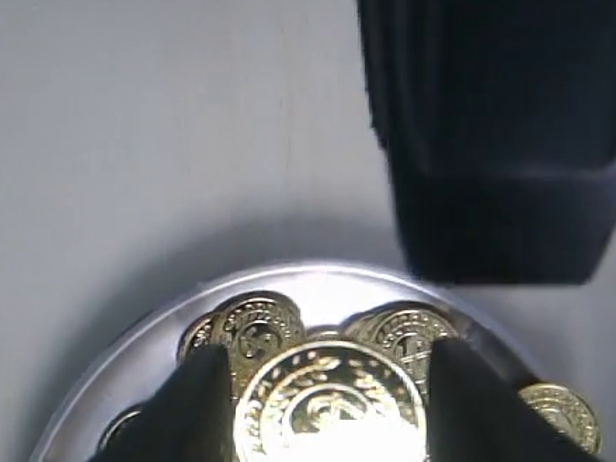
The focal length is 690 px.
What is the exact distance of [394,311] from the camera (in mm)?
252

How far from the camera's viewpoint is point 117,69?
274 millimetres

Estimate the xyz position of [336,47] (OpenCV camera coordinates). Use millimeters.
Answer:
(12, -76, 283)

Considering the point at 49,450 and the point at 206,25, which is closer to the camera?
the point at 49,450

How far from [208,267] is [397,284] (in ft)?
0.233

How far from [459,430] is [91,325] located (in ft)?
0.615

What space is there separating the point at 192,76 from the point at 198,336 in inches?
4.07

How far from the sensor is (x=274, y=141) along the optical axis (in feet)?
0.897

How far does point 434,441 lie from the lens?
115 millimetres

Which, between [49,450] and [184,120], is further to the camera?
[184,120]

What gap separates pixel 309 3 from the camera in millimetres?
286

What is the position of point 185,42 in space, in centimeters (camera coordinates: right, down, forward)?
(-4.9, -7.6, 27.8)

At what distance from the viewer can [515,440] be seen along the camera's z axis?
84 mm

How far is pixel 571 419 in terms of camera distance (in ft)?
0.792

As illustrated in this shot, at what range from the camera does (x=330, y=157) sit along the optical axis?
0.274 meters

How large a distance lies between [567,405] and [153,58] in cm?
20.2

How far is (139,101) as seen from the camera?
27.2 centimetres

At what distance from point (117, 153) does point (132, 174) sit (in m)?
0.010

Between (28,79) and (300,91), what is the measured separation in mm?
106

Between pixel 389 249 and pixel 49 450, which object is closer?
pixel 49 450

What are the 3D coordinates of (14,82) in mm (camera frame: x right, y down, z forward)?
(-114, -58, 270)
